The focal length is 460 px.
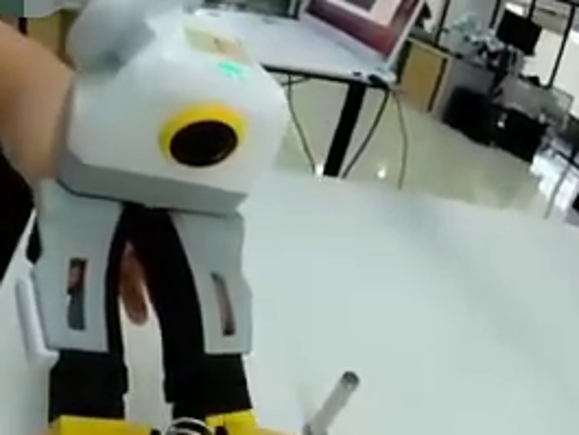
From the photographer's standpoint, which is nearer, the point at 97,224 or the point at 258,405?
the point at 97,224

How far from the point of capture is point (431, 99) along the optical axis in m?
4.910

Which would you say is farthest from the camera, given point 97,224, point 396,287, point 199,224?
point 396,287

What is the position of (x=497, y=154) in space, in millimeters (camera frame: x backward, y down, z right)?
(-4694, -678, 2313)

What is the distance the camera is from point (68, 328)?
133mm

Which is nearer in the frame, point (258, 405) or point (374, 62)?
point (258, 405)

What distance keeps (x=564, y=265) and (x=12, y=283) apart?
0.746 m

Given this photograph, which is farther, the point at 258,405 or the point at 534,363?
the point at 534,363

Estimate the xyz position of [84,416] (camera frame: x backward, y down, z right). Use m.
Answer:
(-0.122, 0.062, -0.060)

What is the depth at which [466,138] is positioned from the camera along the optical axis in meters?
4.737

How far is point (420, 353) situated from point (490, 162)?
4358 mm

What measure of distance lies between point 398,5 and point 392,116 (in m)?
3.946

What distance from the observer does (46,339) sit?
12.7 centimetres

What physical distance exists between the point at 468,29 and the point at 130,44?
572.8 centimetres

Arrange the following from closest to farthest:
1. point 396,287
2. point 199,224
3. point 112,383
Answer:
point 112,383 → point 199,224 → point 396,287

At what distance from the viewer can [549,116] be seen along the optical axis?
4829 millimetres

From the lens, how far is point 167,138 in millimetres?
142

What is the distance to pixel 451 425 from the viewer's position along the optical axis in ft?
1.030

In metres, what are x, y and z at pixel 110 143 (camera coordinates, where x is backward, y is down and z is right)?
(-0.140, -0.025, -0.057)

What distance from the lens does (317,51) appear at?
25.98 inches

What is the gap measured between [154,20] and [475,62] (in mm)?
5161

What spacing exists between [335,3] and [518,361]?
2.104 feet

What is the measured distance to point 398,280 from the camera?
46.9cm
